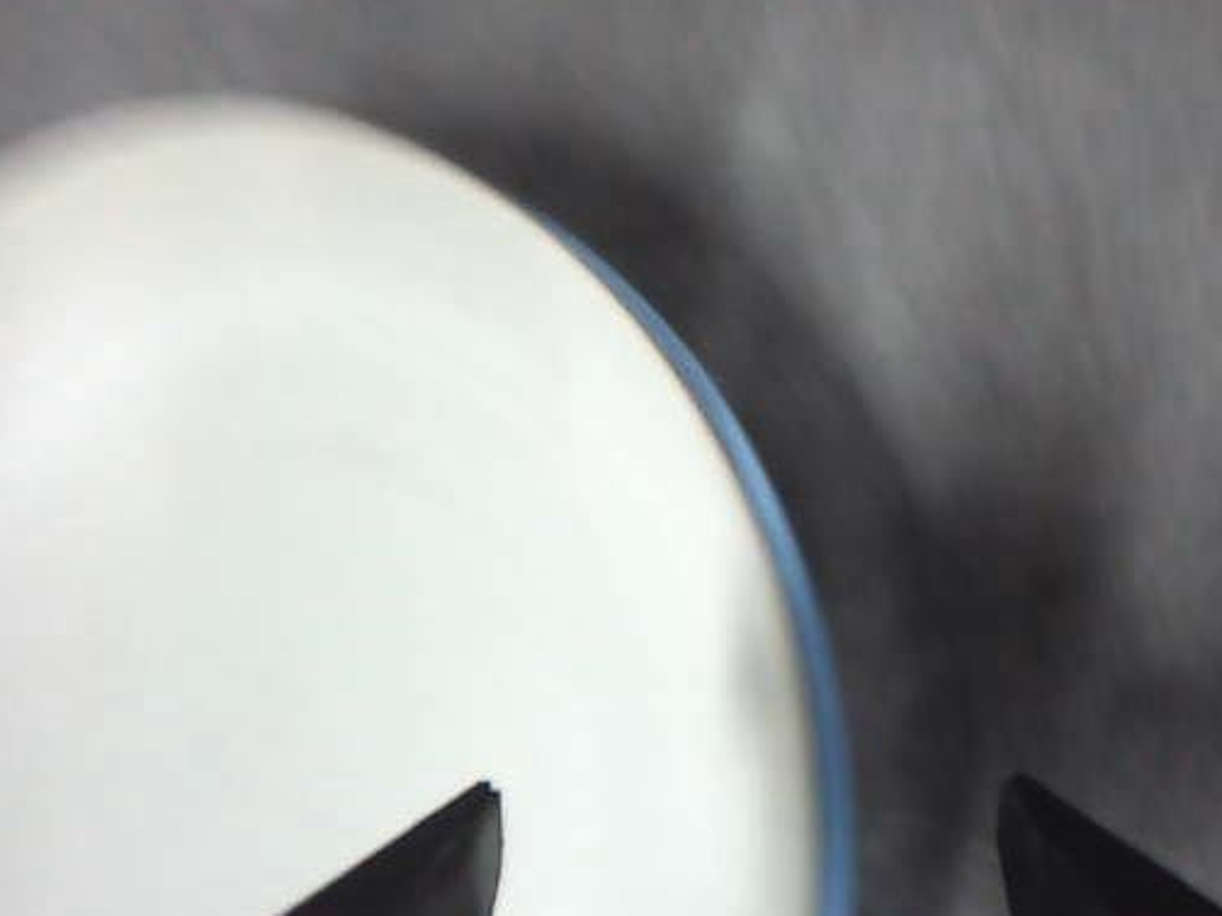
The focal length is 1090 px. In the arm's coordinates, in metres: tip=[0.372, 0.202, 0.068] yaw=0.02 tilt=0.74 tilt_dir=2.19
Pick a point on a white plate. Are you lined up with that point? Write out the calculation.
White plate: at (317, 606)
Going straight down, the gripper lands at: (805, 815)
Error right in the image ≈ -0.096 m
Error up in the image ≈ 0.034 m
Image right, in the arm's axes = (cos(yaw), sin(yaw)) = (cos(0.02), sin(0.02)) = (1.000, 0.020)
Image up, in the arm's axes = (-sin(yaw), cos(yaw)) = (-0.020, 1.000)
Move = error right × image right + error up × image up = -0.096 × (1.000, 0.020) + 0.034 × (-0.020, 1.000) = (-0.097, 0.032) m
New position = tip + move = (0.372, 0.202) + (-0.097, 0.032) = (0.275, 0.234) m
Distance to move = √((-0.097)² + 0.032²) = 0.102 m
Lined up (within 0.02 m)? 0.102 ≥ 0.02, so no
